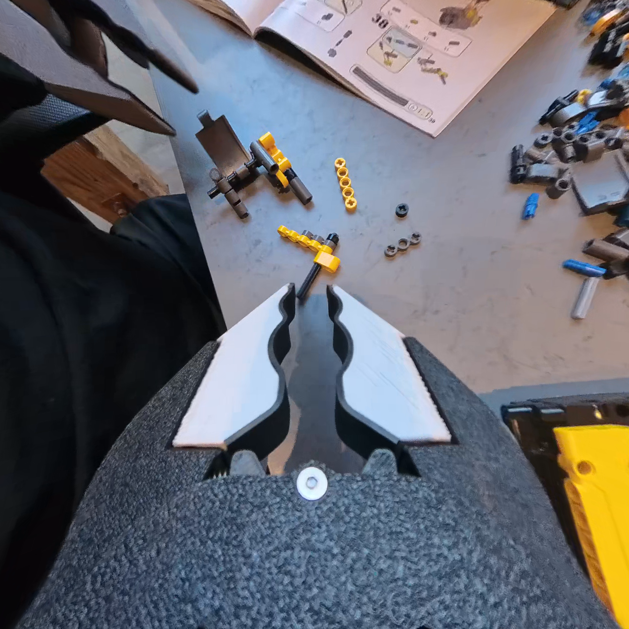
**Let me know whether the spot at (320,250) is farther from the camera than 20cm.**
nope

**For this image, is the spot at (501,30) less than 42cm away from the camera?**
yep

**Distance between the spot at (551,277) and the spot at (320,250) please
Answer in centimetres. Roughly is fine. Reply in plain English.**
Straight-line distance, the spot at (551,277) to the spot at (320,250): 13cm.

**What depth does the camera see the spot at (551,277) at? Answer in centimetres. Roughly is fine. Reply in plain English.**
In this image, the depth of the spot at (551,277) is roughly 14cm.

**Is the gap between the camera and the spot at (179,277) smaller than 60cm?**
yep

